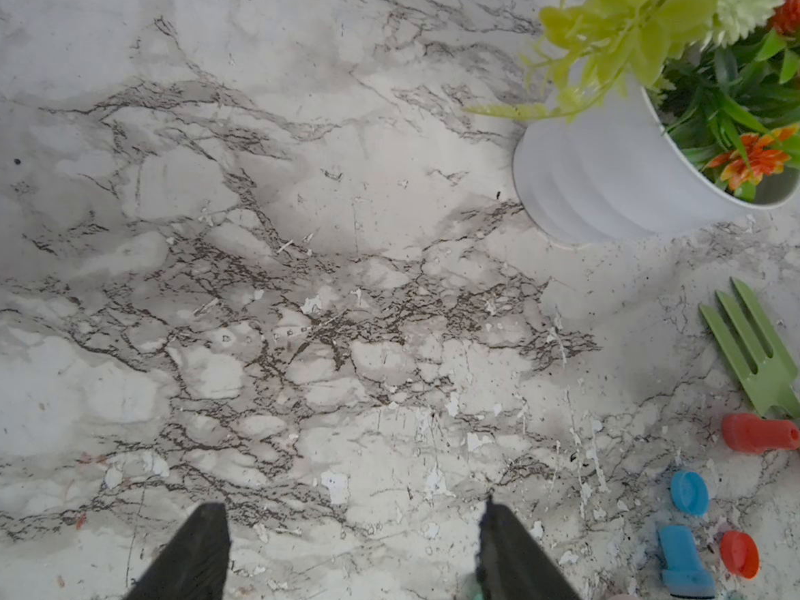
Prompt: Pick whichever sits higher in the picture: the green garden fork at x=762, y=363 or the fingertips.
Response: The green garden fork at x=762, y=363.

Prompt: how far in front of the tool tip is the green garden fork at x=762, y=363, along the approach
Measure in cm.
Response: 23.2 centimeters.

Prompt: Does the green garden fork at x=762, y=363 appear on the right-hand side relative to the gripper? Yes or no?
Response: Yes.

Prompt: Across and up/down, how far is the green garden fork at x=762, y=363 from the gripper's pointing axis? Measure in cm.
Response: Right by 33.3 centimeters, down by 14.6 centimeters.

